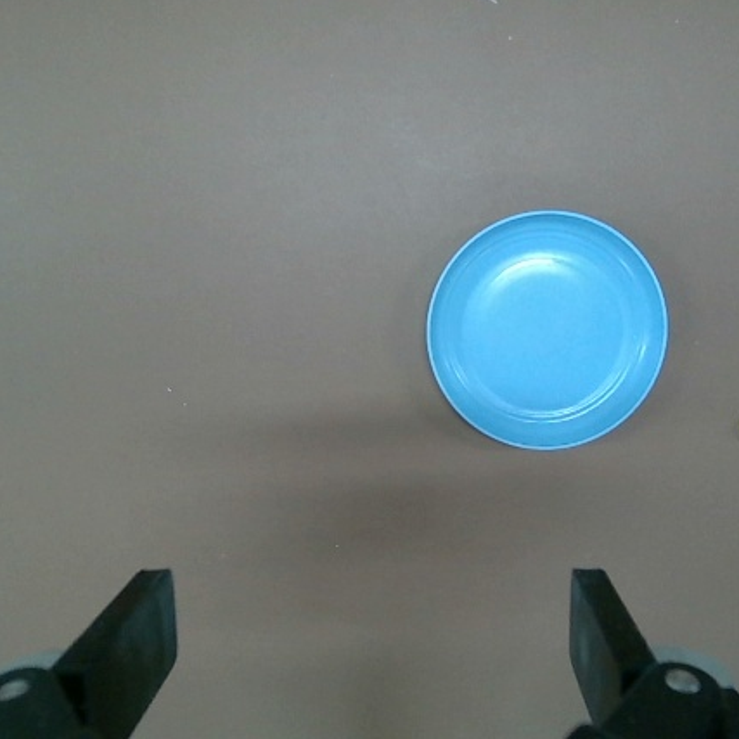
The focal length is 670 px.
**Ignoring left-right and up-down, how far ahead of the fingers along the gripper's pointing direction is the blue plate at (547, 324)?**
16.0 in.

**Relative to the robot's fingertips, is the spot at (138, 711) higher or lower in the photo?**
Lower.

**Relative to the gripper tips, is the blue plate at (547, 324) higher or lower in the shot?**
Higher.

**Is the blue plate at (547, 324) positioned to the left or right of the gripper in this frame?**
Right.

